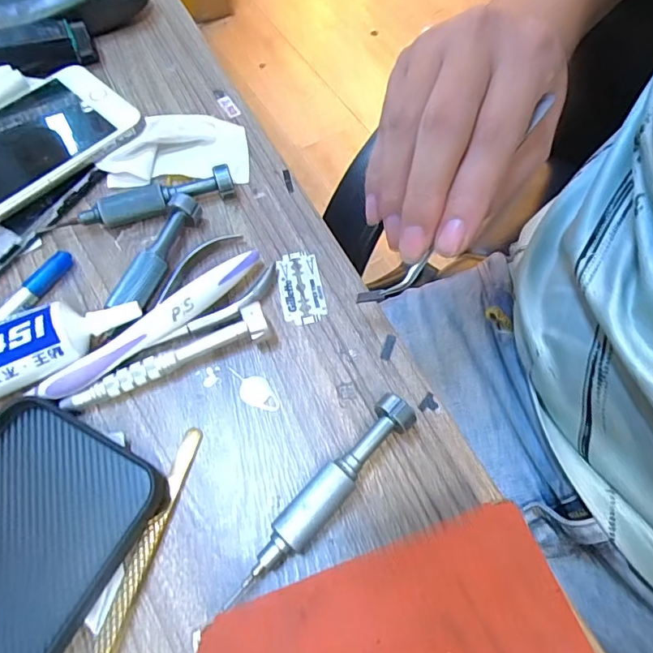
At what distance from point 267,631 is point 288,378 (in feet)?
0.350

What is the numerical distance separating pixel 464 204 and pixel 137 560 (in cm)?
19.5

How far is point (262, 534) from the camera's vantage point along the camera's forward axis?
206 mm

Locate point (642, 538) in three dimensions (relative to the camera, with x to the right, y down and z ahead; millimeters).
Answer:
(173, 116, 275)

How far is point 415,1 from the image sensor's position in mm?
1567

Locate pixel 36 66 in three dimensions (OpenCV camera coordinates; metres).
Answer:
(-0.190, -0.171, 0.331)

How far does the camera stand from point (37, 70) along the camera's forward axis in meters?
0.333

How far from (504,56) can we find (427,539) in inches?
7.86

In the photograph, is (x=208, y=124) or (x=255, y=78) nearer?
(x=208, y=124)

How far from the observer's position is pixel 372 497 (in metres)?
0.211

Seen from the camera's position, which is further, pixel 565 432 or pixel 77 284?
pixel 565 432

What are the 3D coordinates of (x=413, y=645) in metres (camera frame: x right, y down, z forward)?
(0.026, 0.097, 0.154)

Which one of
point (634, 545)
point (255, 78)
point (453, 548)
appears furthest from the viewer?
point (255, 78)

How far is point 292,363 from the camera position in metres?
0.240

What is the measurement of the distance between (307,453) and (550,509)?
0.197 metres

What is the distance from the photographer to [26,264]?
0.896 ft

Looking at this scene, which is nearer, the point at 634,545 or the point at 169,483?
the point at 169,483

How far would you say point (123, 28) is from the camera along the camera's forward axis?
1.184 feet

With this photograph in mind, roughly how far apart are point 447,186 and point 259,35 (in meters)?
1.583

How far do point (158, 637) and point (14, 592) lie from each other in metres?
0.060

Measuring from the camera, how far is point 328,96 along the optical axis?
1414 mm

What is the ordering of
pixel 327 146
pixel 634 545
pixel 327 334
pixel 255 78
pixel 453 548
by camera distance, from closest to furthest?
pixel 453 548 → pixel 327 334 → pixel 634 545 → pixel 327 146 → pixel 255 78

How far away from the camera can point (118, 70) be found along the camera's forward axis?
0.342m
